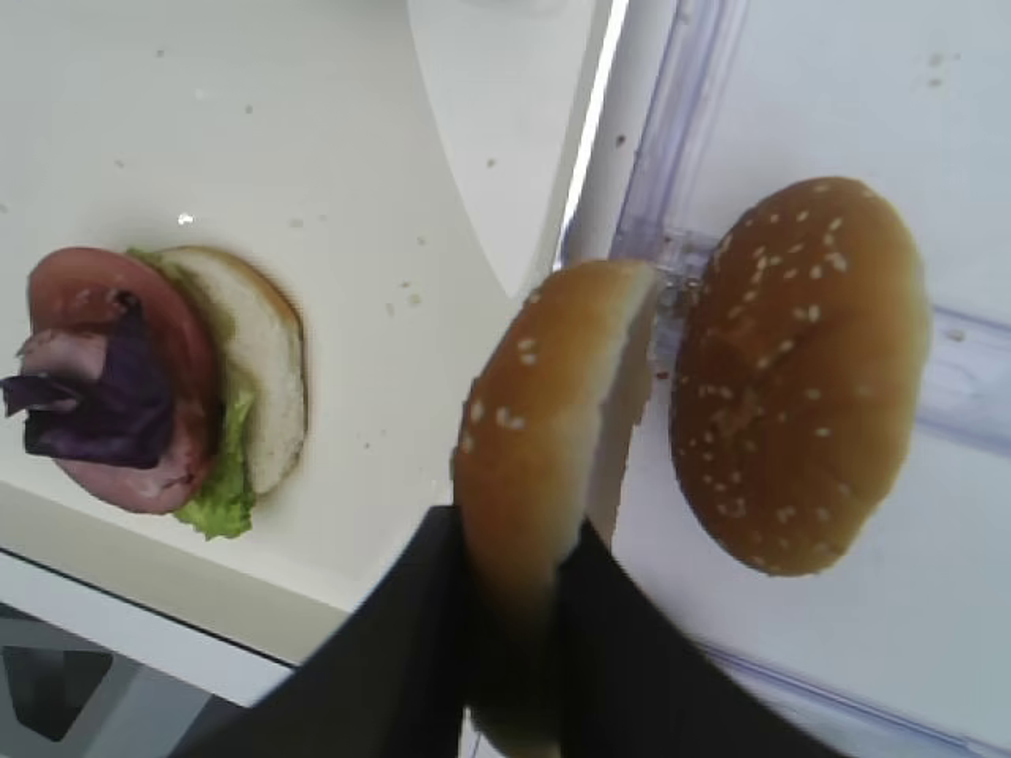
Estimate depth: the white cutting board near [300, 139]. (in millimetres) Depth: 236 mm.
